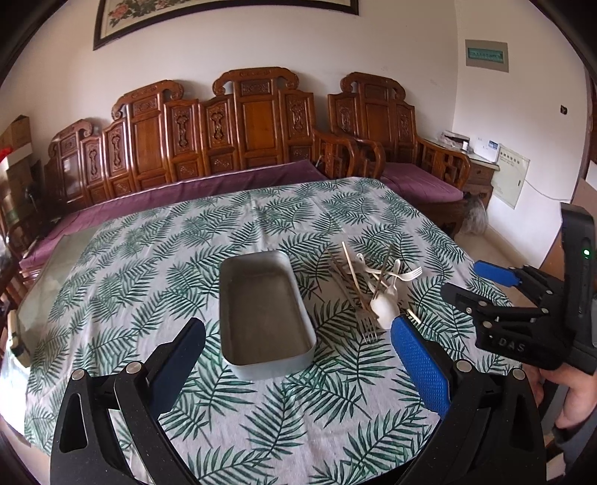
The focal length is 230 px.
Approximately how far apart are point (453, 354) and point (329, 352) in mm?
212

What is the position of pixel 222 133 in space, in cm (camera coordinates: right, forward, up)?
(-44.5, 117.4, 71.6)

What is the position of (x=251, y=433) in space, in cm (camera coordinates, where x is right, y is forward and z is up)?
(-5.8, 21.6, -22.3)

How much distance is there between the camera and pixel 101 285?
39.5 cm

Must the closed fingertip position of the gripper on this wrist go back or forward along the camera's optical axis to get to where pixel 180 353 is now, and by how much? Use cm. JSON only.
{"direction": "back", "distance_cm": 4.3}

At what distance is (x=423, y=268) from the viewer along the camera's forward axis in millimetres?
451

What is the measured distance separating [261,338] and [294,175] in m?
0.99

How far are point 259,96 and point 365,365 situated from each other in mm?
1418

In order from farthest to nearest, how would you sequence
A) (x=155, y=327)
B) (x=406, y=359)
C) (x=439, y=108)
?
(x=439, y=108), (x=155, y=327), (x=406, y=359)

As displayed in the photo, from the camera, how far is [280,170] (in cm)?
122.0

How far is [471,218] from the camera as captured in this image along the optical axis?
1404 millimetres

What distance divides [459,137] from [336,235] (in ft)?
5.72

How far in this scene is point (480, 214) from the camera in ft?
4.56

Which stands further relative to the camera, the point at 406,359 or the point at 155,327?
the point at 155,327

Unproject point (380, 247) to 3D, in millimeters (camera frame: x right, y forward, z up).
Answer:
(189, 508, 14)

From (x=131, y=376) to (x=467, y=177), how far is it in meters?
1.55

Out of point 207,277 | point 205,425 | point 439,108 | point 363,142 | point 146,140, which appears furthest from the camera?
point 439,108

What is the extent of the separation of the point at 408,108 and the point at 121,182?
2.06 metres

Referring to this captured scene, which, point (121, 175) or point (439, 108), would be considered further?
point (439, 108)

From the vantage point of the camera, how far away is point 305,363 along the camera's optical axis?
0.28 metres

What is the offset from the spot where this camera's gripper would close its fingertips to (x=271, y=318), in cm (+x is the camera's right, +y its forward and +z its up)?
(-4.3, 23.1, -6.9)

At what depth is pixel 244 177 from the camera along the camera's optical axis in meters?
1.17

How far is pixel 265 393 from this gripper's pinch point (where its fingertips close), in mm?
206

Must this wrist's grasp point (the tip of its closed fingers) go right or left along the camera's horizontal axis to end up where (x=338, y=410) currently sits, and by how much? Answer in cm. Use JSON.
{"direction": "right", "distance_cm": 5.3}

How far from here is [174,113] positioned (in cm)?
103.9

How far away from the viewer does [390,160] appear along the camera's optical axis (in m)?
1.45

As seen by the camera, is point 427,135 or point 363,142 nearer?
point 363,142
